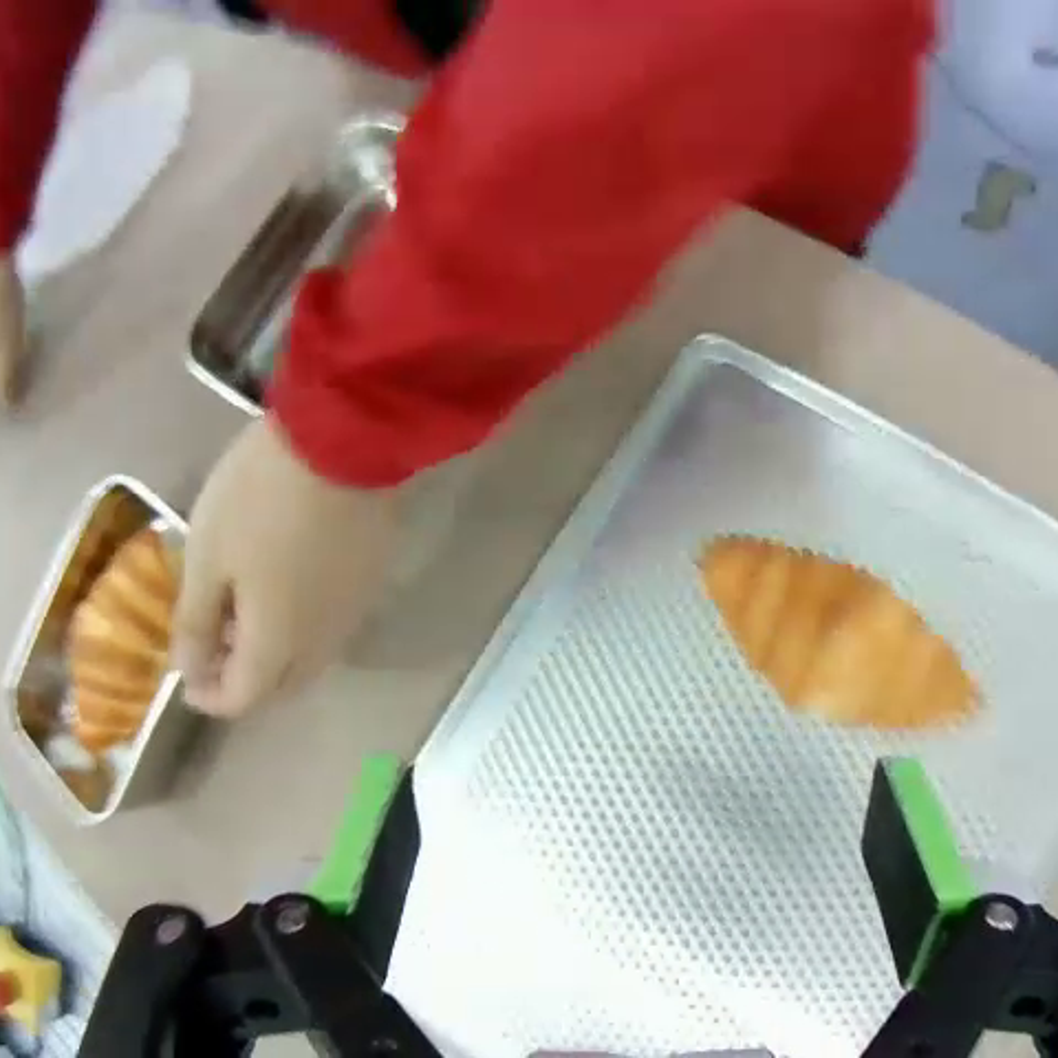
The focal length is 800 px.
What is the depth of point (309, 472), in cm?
26.3
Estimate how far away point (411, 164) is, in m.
0.221
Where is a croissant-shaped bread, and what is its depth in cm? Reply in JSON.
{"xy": [832, 635], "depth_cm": 33.3}
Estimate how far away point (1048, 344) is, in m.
1.297
